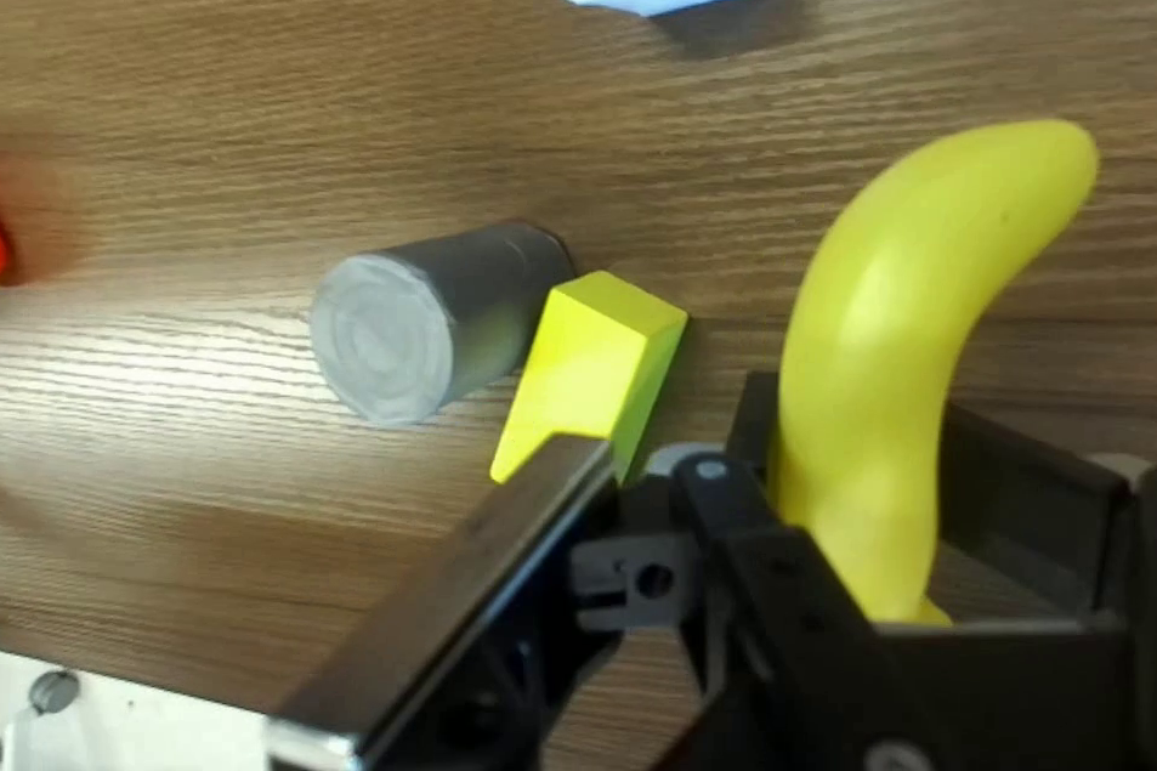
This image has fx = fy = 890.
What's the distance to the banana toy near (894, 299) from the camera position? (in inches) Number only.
5.5

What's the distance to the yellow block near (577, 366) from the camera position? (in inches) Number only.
9.3

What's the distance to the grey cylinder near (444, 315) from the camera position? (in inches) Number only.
8.2

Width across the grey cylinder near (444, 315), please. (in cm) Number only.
4.0

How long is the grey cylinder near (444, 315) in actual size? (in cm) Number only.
5.8

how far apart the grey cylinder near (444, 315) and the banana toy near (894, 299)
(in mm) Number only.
113

